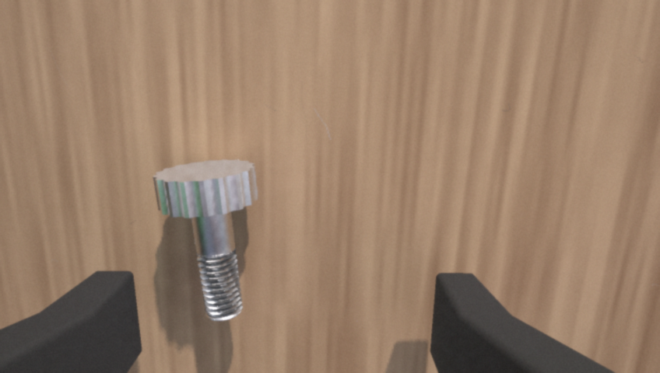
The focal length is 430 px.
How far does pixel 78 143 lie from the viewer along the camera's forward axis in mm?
117

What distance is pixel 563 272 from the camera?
0.12 metres

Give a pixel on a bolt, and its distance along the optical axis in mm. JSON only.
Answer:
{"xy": [213, 232], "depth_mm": 105}

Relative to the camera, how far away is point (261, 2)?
107 millimetres

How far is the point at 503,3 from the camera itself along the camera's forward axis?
0.346 feet

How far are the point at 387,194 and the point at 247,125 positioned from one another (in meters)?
0.04

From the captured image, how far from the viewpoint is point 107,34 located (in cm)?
11.0

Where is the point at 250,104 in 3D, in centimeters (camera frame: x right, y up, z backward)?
(-2.1, 2.1, -11.3)

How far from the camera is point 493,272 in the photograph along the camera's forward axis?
124 mm

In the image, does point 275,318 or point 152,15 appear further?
point 275,318

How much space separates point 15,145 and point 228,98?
6.0 cm

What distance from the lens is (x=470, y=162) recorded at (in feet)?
0.38

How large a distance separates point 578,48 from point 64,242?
0.15 metres

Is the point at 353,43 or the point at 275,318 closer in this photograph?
the point at 353,43

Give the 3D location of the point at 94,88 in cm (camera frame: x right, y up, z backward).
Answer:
(-6.1, 2.5, -11.3)

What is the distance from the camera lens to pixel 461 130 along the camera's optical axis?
0.373ft
